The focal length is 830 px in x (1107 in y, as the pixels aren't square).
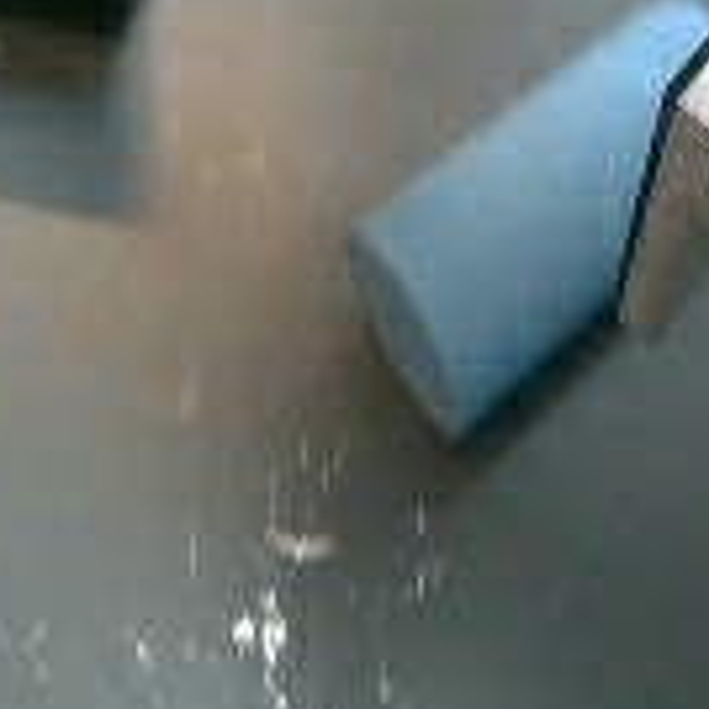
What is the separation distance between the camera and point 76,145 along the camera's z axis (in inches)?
8.49

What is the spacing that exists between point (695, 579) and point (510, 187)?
7.4 centimetres

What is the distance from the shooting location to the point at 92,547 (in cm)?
17.9

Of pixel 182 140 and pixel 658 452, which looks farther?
pixel 182 140

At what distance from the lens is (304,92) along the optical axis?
222 millimetres

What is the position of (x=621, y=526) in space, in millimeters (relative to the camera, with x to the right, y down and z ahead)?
(58, 28, 179)

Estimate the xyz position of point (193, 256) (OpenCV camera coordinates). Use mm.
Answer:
(-39, -18, 204)

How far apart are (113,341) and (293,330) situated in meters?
0.041

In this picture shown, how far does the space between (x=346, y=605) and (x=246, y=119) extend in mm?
100

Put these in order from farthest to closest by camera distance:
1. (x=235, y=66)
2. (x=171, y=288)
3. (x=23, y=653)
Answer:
(x=235, y=66) > (x=171, y=288) > (x=23, y=653)

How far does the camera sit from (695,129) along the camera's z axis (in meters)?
0.105

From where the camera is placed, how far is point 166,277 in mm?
202

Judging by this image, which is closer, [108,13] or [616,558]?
[616,558]

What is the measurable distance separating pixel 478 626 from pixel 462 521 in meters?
0.017

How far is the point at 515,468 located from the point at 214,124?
10.3 cm

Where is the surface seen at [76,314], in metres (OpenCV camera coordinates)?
(-0.065, -0.007, 0.198)

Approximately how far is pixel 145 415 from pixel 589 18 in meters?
0.148

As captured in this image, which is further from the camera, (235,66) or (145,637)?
(235,66)

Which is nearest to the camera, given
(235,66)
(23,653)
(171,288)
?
(23,653)

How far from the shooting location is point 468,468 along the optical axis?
0.184 meters

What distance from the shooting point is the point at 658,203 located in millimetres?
115

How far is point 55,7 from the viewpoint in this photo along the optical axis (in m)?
0.232

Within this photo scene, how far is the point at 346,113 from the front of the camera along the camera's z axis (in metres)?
0.219
